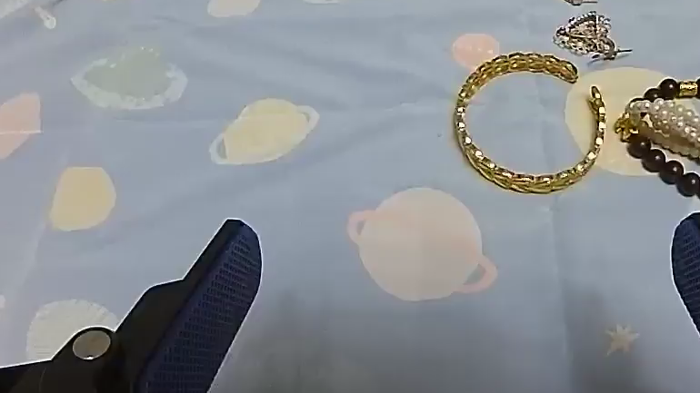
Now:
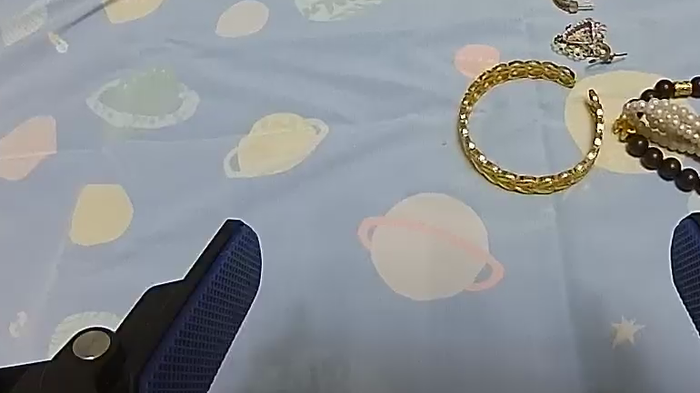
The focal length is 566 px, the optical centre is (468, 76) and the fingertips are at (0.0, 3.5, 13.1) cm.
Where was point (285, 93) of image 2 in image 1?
[276, 77]
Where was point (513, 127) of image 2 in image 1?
[511, 121]
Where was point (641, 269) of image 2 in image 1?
[640, 270]
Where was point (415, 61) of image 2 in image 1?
[412, 48]
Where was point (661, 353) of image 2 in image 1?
[657, 356]
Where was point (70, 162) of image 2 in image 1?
[53, 141]
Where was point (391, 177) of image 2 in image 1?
[383, 169]
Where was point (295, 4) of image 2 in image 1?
out of view
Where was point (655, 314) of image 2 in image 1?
[654, 315]
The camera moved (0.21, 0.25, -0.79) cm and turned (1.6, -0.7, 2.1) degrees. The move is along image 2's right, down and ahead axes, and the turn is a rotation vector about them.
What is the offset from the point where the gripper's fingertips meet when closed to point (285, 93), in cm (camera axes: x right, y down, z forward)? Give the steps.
Same point in image 1: (276, 77)
Lens distortion: small
Corrected for the turn = (276, 77) rotated by (-1.6, 0.7, -2.1) degrees = (284, 100)
Disparity in y = 100 - 93 = 7 px, too small to triangulate
Estimated depth ≈ 24.0 cm
Right of the camera ≈ -8.1 cm
Down from the camera ≈ 0.8 cm
Offset = (right, down, depth) - fingertips = (-8.1, 0.8, 24.0) - (0.0, 3.5, 13.1) = (-8.1, -2.7, 10.9) cm
Is that point where the fingertips would close? no
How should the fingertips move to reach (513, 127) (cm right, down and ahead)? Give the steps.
Same point in image 1: (511, 121)
Lens distortion: small
Corrected for the turn = (511, 121) rotated by (-1.6, 0.7, -2.1) degrees = (520, 135)
Disparity in y = 135 - 127 = 8 px, too small to triangulate
Estimated depth ≈ 22.0 cm
Right of the camera = (x - centre x) · depth / focal length = (513 - 468) · 22.0 / 566 = 1.7 cm
Down from the camera = (y - centre y) · depth / focal length = (127 - 76) · 22.0 / 566 = 2.0 cm
Offset = (right, down, depth) - fingertips = (1.7, 2.0, 22.0) - (0.0, 3.5, 13.1) = (1.7, -1.5, 8.9) cm
Is that point where the fingertips would close? no
